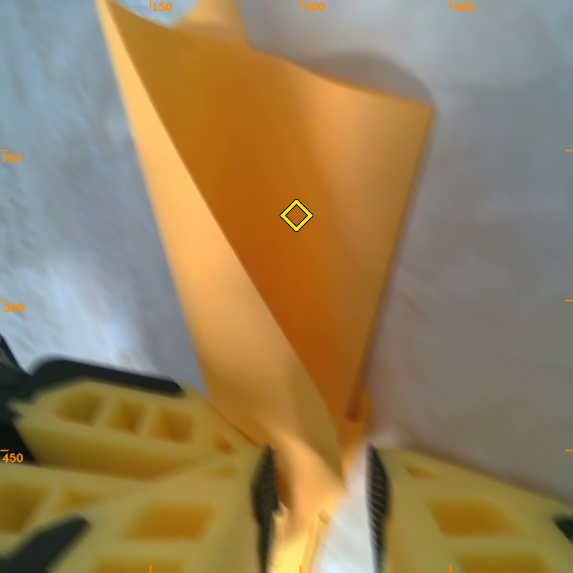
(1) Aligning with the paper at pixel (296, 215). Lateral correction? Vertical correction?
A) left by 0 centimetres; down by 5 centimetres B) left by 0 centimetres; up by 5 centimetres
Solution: B)
